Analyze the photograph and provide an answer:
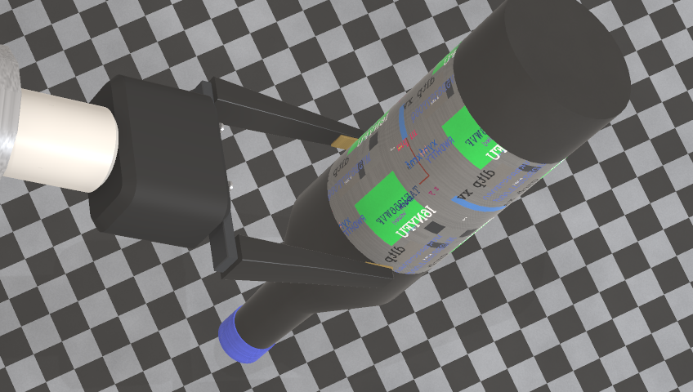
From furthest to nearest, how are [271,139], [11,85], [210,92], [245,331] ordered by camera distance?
[271,139] > [245,331] > [210,92] > [11,85]

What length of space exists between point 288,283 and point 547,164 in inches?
7.13

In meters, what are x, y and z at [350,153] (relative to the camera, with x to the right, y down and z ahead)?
(0.002, -0.022, 0.924)

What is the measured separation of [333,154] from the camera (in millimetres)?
1094

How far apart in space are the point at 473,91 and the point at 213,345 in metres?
0.294

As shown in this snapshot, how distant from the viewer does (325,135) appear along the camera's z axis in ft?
3.123

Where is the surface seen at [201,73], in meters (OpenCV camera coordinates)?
(-0.088, -0.075, 1.096)

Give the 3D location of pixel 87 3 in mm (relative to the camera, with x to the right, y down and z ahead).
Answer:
(-158, -117, 1098)

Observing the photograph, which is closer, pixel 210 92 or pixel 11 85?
pixel 11 85

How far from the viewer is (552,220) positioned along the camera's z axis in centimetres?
109.9

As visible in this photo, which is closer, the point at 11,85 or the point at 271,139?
the point at 11,85

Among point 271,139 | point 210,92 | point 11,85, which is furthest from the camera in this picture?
point 271,139

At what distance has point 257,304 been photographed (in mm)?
1013

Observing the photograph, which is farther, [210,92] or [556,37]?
[210,92]

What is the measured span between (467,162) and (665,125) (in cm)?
29.1

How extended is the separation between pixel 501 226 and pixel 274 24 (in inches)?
7.30

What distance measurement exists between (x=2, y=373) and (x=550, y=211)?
0.341 m

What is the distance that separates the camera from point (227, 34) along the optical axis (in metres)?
1.102

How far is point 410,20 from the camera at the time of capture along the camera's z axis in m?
1.114

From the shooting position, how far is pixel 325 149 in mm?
1095

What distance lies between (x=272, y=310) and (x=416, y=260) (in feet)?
0.381

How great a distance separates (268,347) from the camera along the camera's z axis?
3.396 feet

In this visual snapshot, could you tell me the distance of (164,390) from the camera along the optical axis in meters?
1.060
